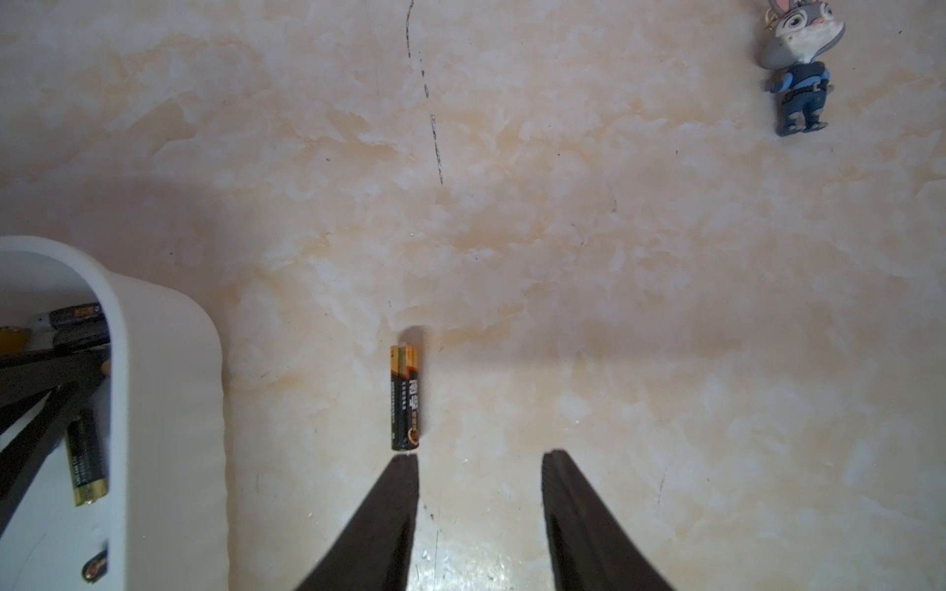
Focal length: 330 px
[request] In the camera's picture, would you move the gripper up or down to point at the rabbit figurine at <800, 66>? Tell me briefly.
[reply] Up, toward the rabbit figurine at <800, 66>.
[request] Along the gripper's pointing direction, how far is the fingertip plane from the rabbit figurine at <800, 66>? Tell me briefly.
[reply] About 0.164 m, forward only.
